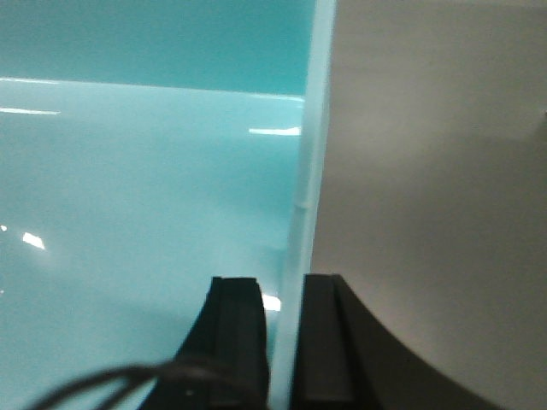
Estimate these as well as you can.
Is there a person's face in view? No, there is no face in view.
Is the distance from the camera to the point at (217, 280) smaller than the distance from the camera to the light-blue bin located at (128, 188)? Answer in JSON. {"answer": true}
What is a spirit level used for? A spirit level is used to check whether a surface is perfectly horizontal or vertical.
distance from camera to the point at (255, 269) (metres)? Answer in JSON. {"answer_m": 0.209}
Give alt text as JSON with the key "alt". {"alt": "Black gripper fingers at the rim of a shiny light-blue container"}
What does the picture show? A close view of a glossy light-blue container's rim beside a plain grey-brown surface, with black gripper fingers at the bottom edge.
